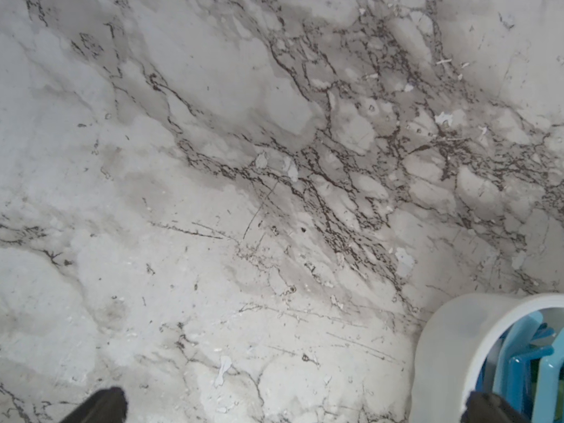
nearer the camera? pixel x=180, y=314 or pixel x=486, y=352 pixel x=486, y=352
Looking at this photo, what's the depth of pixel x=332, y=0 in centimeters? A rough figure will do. 22 centimeters
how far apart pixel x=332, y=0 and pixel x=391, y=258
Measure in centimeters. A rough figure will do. 15 centimeters
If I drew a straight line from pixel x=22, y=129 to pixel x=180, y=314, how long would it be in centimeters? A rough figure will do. 12 centimeters
